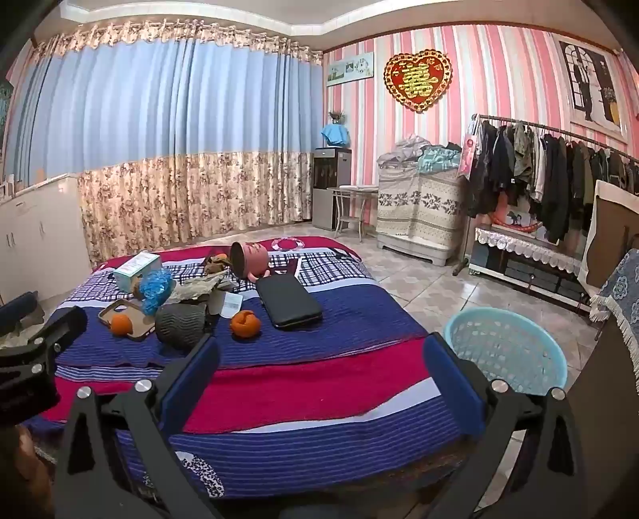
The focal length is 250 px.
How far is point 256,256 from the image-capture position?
496mm

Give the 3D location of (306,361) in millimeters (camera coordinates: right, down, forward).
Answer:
(-17, 124, 289)

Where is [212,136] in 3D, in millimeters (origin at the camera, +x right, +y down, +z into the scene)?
(-1130, -1317, 2154)

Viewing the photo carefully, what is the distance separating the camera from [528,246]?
139.3cm

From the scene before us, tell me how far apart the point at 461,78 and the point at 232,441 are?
9.444ft

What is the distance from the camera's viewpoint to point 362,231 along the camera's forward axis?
111.31 inches

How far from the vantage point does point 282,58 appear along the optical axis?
7.446ft

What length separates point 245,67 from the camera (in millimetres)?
2056

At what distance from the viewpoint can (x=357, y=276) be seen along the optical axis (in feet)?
1.669

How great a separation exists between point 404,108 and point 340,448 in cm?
287.8

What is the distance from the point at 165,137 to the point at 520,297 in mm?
3409

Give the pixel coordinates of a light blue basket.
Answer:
(559, 359)

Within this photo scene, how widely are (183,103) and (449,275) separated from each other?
9.653 ft

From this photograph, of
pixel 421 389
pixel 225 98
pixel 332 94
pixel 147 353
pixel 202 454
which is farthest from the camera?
pixel 332 94

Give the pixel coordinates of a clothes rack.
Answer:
(559,172)

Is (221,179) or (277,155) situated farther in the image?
(277,155)

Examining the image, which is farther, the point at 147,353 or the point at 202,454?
the point at 147,353

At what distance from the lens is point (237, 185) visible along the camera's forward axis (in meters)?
2.565

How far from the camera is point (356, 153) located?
9.243 feet
